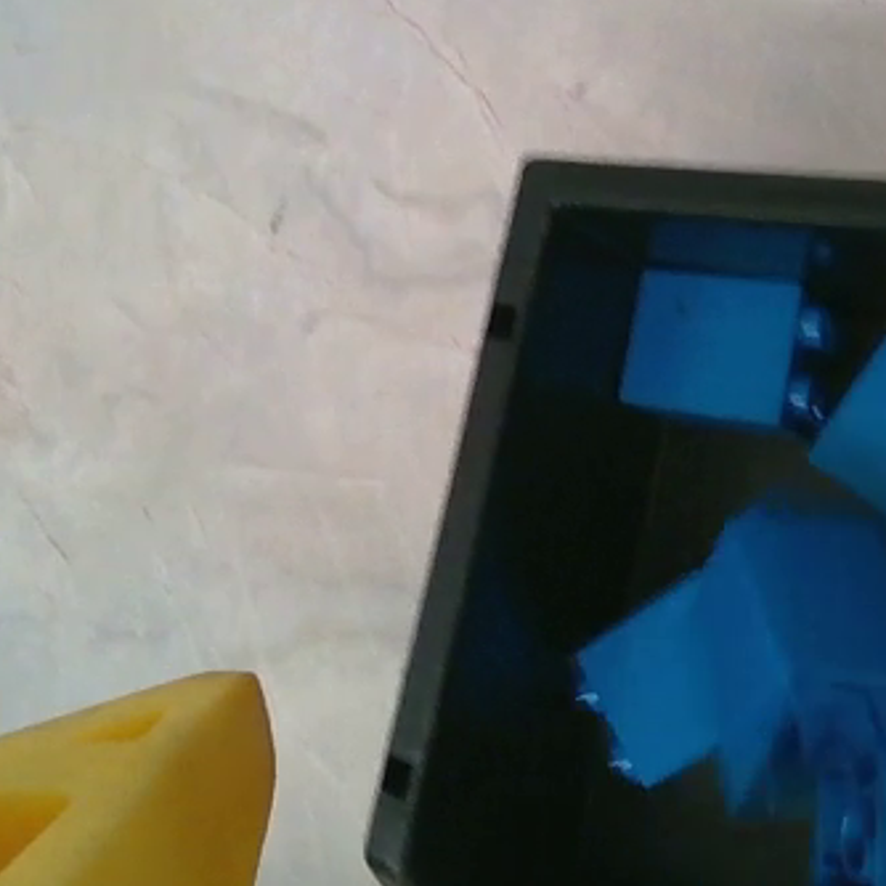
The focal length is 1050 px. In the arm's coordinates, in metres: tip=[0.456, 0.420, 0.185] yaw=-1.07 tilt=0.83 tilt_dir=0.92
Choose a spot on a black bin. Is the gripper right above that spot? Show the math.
Black bin: pixel (444, 624)
Where the gripper would land: (836, 678)
Error right in the picture ~ -0.071 m
Error up in the picture ~ 0.010 m
Picture right, in the arm's axes = (cos(yaw), sin(yaw)) = (cos(-1.07), sin(-1.07)) = (0.480, -0.877)
Picture up, in the arm's axes = (-sin(yaw), cos(yaw)) = (0.877, 0.480)
Move = error right * picture right + error up * picture up = -0.071 * (0.480, -0.877) + 0.010 * (0.877, 0.480) = (-0.025, 0.067) m
Goal = tip + move = (0.456, 0.420) + (-0.025, 0.067) = (0.431, 0.487) m
Distance to move = sqrt((-0.025)**2 + 0.067**2) = 0.072 m
Lined up (within 0.02 m)? 0.072 >= 0.02, so no
